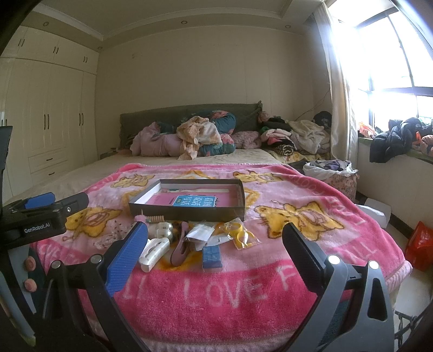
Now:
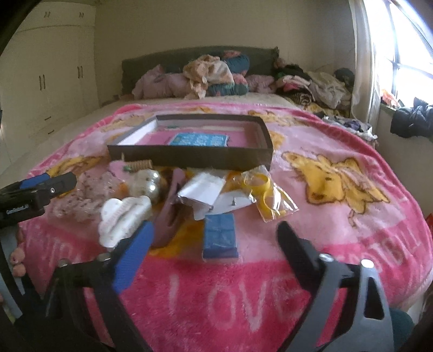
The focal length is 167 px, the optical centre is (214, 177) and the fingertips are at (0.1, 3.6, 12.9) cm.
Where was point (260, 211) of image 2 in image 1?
[235, 244]
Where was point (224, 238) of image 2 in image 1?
[214, 256]
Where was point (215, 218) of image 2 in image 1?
[208, 248]
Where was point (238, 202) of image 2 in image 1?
[221, 239]
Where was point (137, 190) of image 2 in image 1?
[159, 234]
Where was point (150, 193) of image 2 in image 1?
[168, 236]
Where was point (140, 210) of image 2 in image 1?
[164, 245]
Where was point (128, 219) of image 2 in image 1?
[156, 250]
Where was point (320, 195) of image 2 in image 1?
[278, 232]
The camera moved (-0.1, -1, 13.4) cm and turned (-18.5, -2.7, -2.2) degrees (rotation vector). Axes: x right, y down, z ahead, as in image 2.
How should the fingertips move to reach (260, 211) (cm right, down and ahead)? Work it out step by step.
Same point in image 1: (235, 244)
Lens distortion: too large to triangulate
Depth ≈ 17.6 cm
Right of the camera ≈ 5.0 cm
Down from the camera ≈ 3.7 cm
Offset = (right, down, depth) - fingertips = (5.0, 3.7, 17.6) - (0.1, 3.6, 12.9) = (4.9, 0.1, 4.7) cm
Is that point where the fingertips would close? no
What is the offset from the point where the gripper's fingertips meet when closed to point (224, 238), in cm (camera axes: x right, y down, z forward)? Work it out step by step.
Same point in image 1: (214, 256)
Lens distortion: too large to triangulate
Depth ≈ 13.5 cm
Right of the camera ≈ 0.8 cm
Down from the camera ≈ 5.1 cm
Offset = (right, down, depth) - fingertips = (0.8, 5.1, 13.5) - (0.1, 3.6, 12.9) = (0.7, 1.5, 0.6) cm
Is that point where the fingertips would close? maybe
